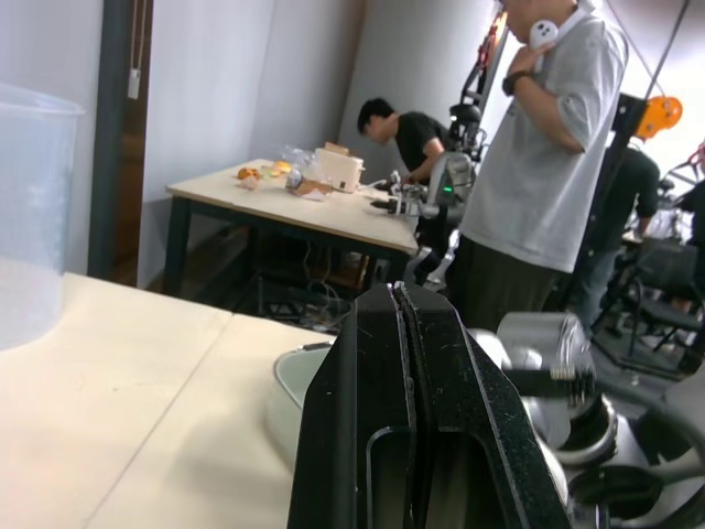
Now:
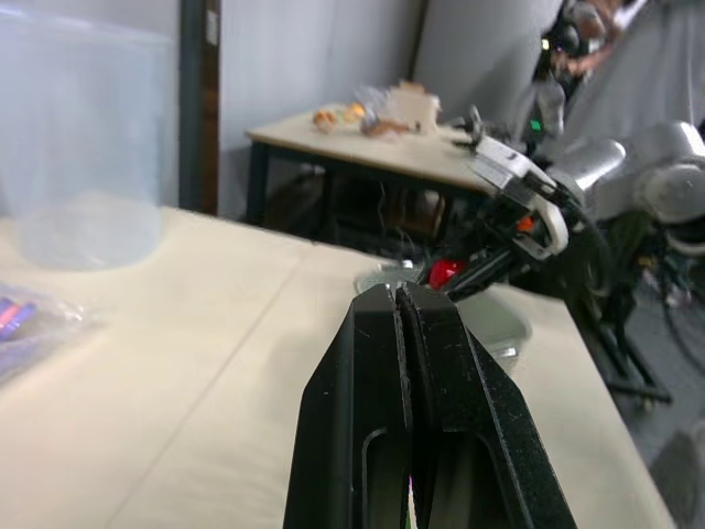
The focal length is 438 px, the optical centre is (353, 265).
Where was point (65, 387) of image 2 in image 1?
out of view
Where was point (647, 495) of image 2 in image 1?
out of view
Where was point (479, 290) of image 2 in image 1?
hidden
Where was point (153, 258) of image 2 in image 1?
[52, 334]
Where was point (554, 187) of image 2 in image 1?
moved
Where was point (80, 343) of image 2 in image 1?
out of view
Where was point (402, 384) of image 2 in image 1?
on the gripper
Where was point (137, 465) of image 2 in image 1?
out of view
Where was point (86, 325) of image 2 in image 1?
out of view
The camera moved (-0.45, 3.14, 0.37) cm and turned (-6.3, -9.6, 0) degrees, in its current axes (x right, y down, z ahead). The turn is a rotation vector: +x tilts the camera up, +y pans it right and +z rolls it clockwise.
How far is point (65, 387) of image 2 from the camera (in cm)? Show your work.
Same point in image 1: out of view, so can't triangulate
Depth by eye ≈ 34.8 cm
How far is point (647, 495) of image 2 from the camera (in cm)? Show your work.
Same point in image 1: out of view, so can't triangulate
Depth by eye ≈ 35.6 cm
